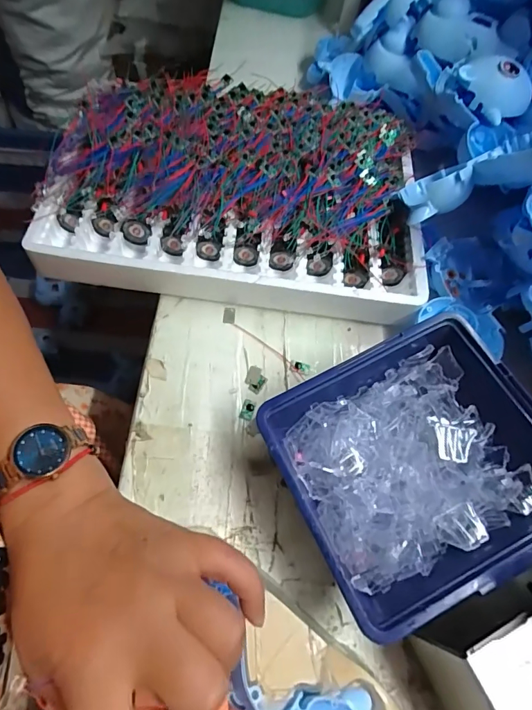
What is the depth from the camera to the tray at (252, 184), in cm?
40.7
